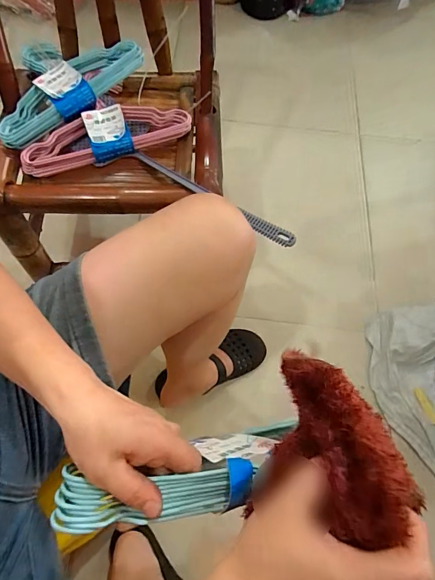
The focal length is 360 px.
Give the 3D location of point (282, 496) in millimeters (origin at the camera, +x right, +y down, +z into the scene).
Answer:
(43, 136, 258)

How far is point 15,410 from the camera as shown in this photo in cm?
39.1

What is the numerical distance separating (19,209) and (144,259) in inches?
11.93

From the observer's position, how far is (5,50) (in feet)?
1.769

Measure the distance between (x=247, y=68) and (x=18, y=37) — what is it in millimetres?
820

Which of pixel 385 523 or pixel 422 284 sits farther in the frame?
pixel 422 284

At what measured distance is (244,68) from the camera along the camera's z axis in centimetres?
114.5

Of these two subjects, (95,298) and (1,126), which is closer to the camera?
(95,298)

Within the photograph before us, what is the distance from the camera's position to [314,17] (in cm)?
125.6

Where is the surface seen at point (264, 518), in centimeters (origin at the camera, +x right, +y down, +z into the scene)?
(3.1, 14.9, 25.5)

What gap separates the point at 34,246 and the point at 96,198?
187mm

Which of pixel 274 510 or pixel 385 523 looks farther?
pixel 274 510

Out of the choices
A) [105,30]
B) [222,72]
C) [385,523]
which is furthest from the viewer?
[222,72]

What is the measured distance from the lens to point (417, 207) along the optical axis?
999mm

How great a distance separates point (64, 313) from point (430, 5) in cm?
186.0

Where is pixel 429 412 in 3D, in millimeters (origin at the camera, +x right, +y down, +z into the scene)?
(439, 248, 786)

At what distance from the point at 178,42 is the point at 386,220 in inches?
40.87

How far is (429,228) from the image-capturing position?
38.18 inches

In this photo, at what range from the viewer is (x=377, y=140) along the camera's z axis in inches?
41.90

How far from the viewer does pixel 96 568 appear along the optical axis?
27.12 inches

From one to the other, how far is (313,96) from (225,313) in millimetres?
1120

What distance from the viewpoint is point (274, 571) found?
23.9 cm

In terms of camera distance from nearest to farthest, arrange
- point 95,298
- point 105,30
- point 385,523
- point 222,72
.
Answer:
1. point 385,523
2. point 95,298
3. point 105,30
4. point 222,72
